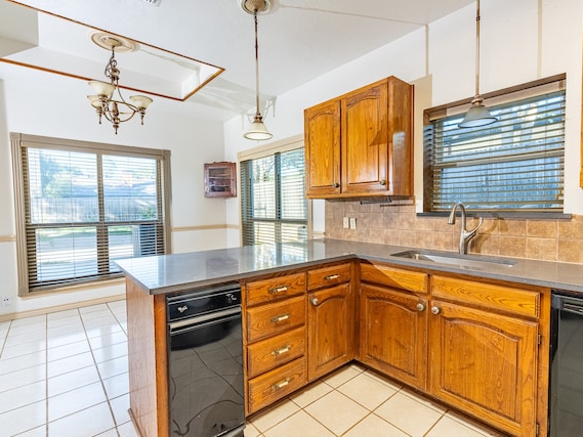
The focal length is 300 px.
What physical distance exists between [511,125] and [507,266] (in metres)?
1.02

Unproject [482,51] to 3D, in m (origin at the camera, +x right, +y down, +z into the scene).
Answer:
(1.36, -1.19, 2.10)

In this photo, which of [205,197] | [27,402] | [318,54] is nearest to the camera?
[27,402]

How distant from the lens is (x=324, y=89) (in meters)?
3.30

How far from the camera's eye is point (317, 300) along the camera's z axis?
2044 mm

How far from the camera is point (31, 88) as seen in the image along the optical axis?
3.54 meters

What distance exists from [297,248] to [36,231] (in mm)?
3360

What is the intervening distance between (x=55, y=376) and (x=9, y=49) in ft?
9.93

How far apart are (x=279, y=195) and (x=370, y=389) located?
259 centimetres

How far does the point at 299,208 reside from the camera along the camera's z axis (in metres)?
3.71

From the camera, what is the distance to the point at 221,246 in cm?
527

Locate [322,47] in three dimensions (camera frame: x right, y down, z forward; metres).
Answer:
(0.28, -1.57, 2.74)

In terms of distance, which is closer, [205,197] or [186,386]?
[186,386]

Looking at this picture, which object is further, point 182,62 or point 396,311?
point 182,62

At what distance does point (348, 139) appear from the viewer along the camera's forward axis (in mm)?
2528

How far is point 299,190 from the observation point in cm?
370

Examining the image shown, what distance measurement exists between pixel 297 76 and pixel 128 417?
3.36 meters

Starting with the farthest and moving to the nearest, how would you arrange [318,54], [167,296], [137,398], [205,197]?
1. [205,197]
2. [318,54]
3. [137,398]
4. [167,296]

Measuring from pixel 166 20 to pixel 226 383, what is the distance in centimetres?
259

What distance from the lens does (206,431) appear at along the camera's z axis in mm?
1543

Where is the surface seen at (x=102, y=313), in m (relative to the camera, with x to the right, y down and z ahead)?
(-2.32, 1.17, 3.72)

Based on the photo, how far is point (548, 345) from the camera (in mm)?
1394
